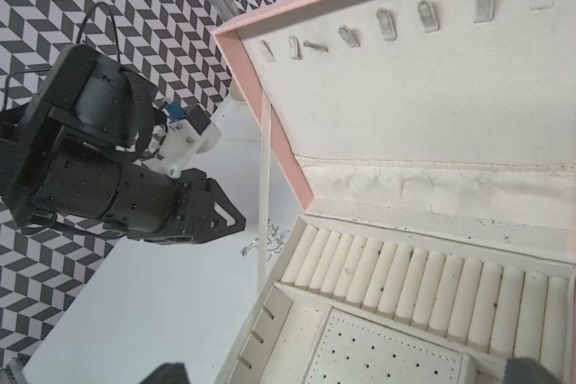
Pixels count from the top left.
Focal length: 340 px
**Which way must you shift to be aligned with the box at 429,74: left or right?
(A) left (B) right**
B

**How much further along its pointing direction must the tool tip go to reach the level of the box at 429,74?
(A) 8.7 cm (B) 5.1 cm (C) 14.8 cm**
C

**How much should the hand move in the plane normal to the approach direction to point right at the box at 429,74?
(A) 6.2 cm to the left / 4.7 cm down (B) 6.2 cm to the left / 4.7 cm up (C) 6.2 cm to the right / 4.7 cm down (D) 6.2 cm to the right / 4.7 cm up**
D

